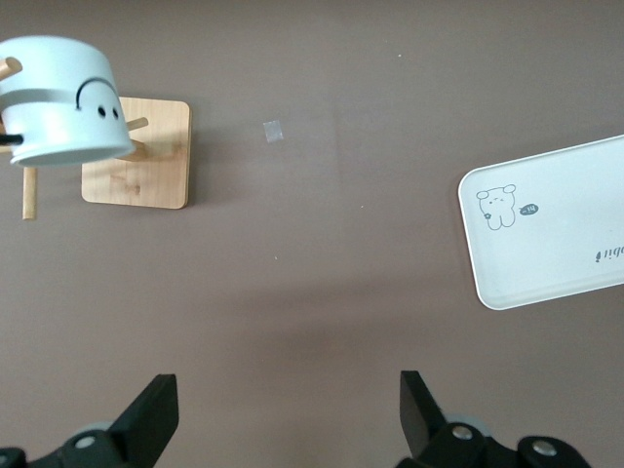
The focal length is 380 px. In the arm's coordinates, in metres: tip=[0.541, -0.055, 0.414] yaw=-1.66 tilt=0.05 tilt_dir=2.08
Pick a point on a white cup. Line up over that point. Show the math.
White cup: at (61, 102)
Where the gripper would land: (319, 247)
Gap right in the image ≈ -0.197 m
Gap up in the image ≈ 0.158 m
Image right, in the arm's axes = (cos(yaw), sin(yaw)) = (cos(-1.66), sin(-1.66)) = (-0.089, -0.996)
Image up, in the arm's axes = (-sin(yaw), cos(yaw)) = (0.996, -0.089)
Move = gap right × image right + gap up × image up = -0.197 × (-0.089, -0.996) + 0.158 × (0.996, -0.089) = (0.175, 0.182) m
New position = tip + move = (0.541, -0.055) + (0.175, 0.182) = (0.716, 0.127) m
Length of the move = √(0.175² + 0.182²) = 0.252 m
Lined up before the move (within 0.02 m)? 0.252 ≥ 0.02, so no
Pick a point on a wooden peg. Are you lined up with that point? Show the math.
Wooden peg: at (29, 202)
Where the gripper would land: (319, 247)
Gap right in the image ≈ -0.253 m
Gap up in the image ≈ 0.079 m
Image right, in the arm's axes = (cos(yaw), sin(yaw)) = (cos(-1.66), sin(-1.66)) = (-0.089, -0.996)
Image up, in the arm's axes = (-sin(yaw), cos(yaw)) = (0.996, -0.089)
Move = gap right × image right + gap up × image up = -0.253 × (-0.089, -0.996) + 0.079 × (0.996, -0.089) = (0.101, 0.245) m
New position = tip + move = (0.541, -0.055) + (0.101, 0.245) = (0.642, 0.190) m
Length of the move = √(0.101² + 0.245²) = 0.265 m
Lined up (within 0.02 m)? 0.265 ≥ 0.02, so no
